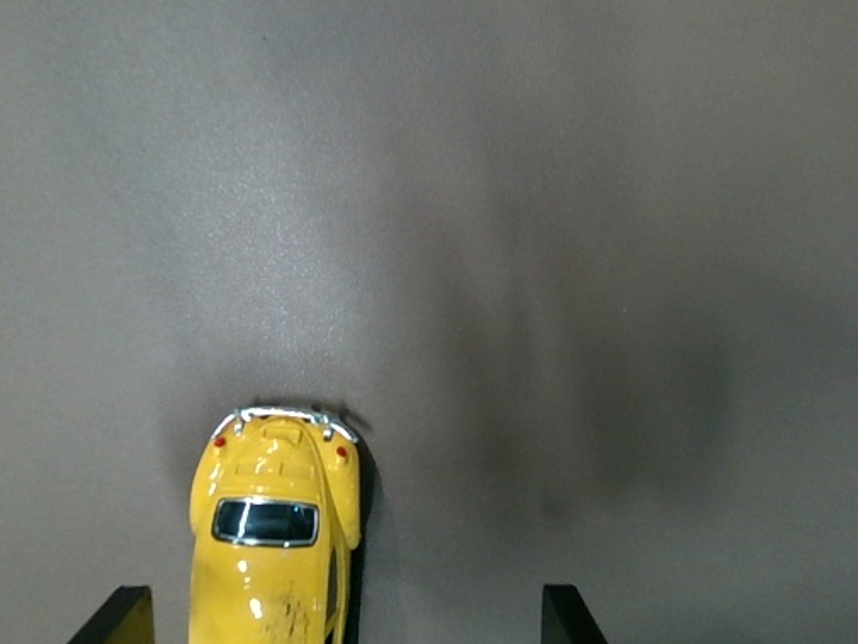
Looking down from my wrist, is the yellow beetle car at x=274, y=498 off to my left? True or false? True
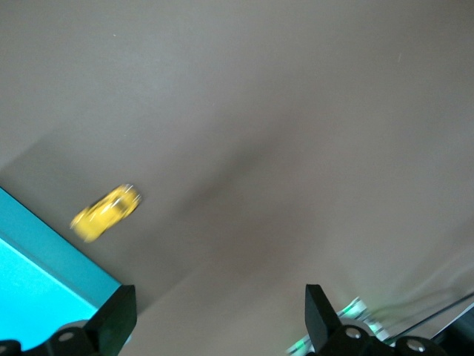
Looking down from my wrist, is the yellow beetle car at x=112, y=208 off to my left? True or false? True
